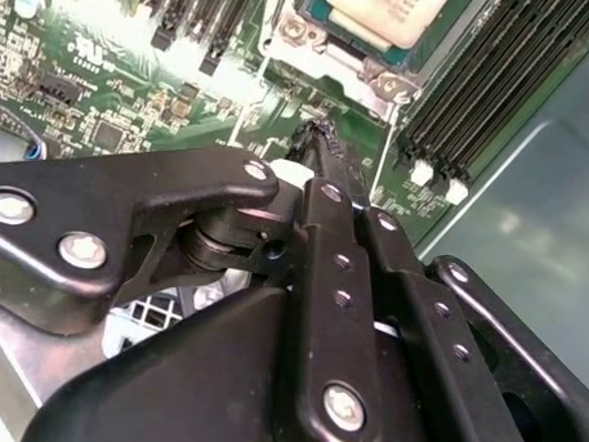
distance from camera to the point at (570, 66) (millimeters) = 220
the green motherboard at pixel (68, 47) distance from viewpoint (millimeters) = 211
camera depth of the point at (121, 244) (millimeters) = 78
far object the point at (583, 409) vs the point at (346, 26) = point at (346, 26)
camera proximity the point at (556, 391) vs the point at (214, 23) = point at (556, 391)
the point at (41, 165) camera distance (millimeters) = 83
